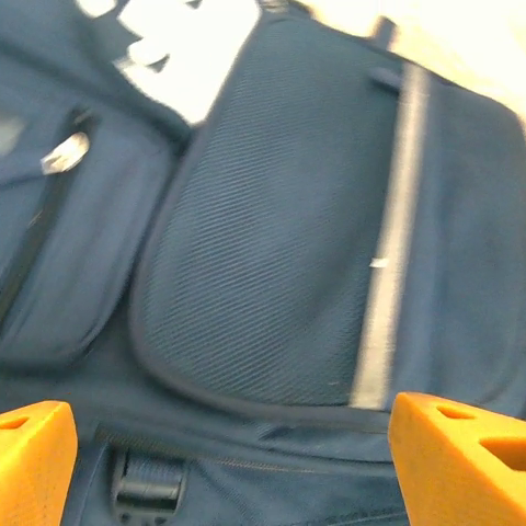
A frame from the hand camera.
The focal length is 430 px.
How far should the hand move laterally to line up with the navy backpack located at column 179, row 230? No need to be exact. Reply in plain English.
Around 23 mm left.
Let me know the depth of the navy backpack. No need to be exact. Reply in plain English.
Roughly 179 mm from the viewpoint.
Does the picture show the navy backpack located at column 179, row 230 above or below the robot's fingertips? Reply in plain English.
The navy backpack located at column 179, row 230 appears above the robot's fingertips in the picture.
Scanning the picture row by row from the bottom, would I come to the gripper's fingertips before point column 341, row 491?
No.
